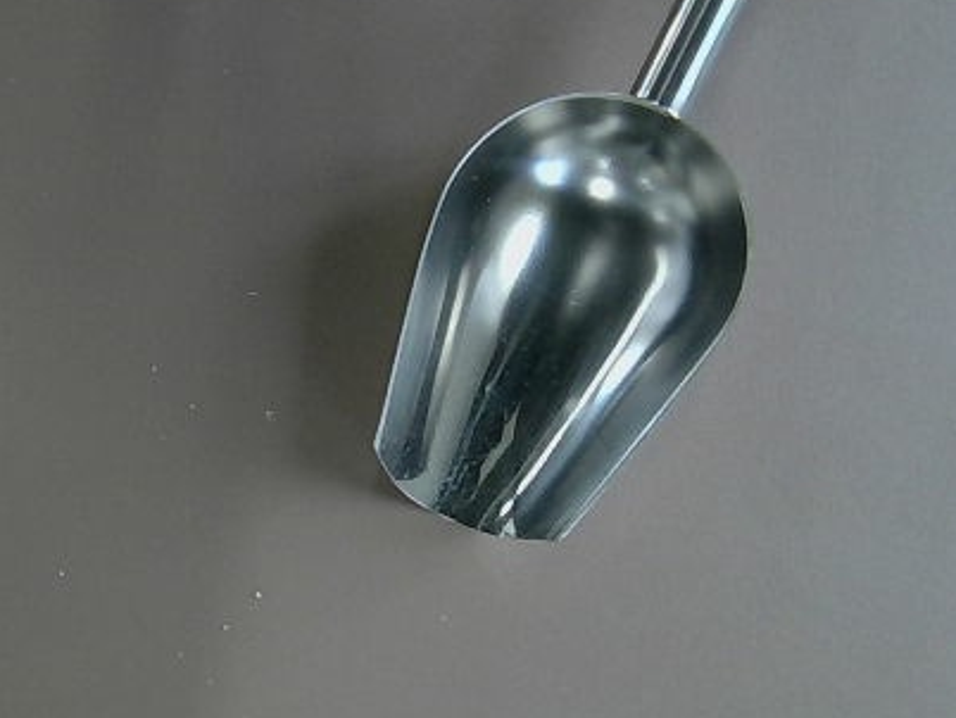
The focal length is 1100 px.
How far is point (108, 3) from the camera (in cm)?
38.5
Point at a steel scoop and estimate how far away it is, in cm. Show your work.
Position in the image: (562, 336)
Endpoints: (488, 133), (745, 226)
Apparent size = sqrt((745 - 488)^2 + (226 - 133)^2) = 273 px
True size ≈ 8.3 cm
Distance from the camera = focal length * true size / apparent size = 1100 * 8.3 / 273 = 33.4 cm
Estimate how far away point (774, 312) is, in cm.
37.7
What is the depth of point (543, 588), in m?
0.383
